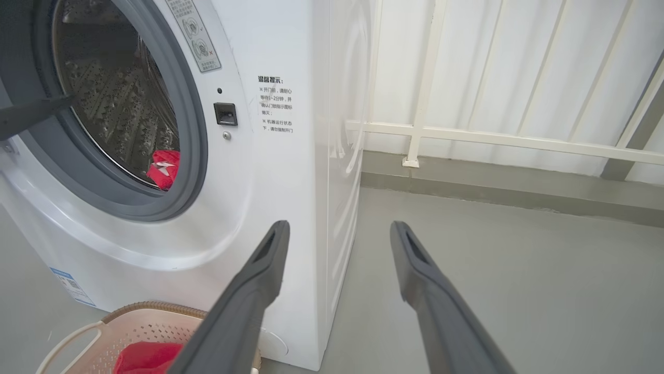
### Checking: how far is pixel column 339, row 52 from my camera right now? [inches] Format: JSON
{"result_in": 10.6}

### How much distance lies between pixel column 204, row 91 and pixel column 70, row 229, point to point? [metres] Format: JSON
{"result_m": 0.399}

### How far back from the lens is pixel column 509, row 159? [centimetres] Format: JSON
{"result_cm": 120.2}

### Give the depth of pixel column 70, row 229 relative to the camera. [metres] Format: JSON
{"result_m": 0.428}

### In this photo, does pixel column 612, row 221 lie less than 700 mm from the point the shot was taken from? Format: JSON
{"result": false}

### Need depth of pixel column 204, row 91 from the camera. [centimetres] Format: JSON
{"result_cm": 25.8}

